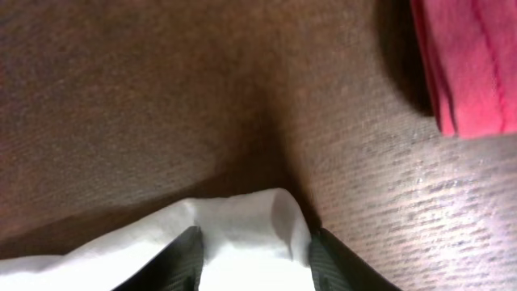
1. From the viewpoint of the camera, is the white cloth near 252,225 to the right or left of the red garment near 465,27?
left
2. Taking the red garment near 465,27 as the reference, is the white cloth near 252,225 closer or farther from the camera's point of view?
farther
3. in the photo, does the white cloth near 252,225 have to go down or up to get to the red garment near 465,27?
up
